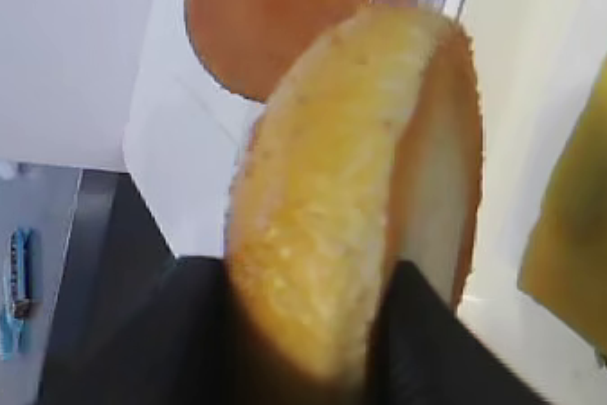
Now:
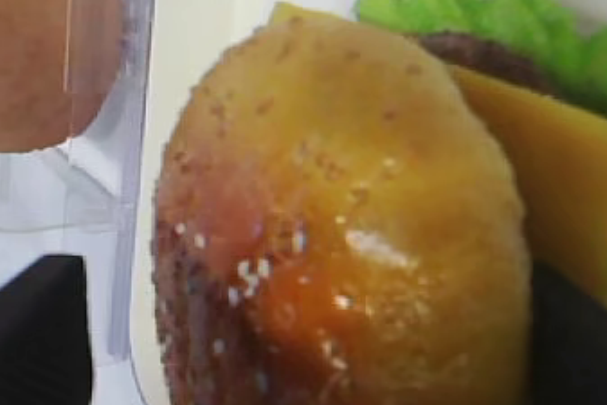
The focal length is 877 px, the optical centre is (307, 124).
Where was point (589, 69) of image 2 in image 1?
out of view
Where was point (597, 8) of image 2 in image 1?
out of view
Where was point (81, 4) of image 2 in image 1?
out of view
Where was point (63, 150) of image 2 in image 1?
hidden
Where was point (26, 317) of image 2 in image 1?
on the gripper
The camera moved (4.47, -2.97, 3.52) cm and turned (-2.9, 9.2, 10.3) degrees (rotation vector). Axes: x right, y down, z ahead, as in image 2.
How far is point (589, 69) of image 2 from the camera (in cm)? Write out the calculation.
In image 1: out of view, so can't triangulate
Depth by eye ≈ 15.0 cm
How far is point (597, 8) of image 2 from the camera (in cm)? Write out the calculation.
In image 1: out of view, so can't triangulate
Depth by eye ≈ 17.0 cm
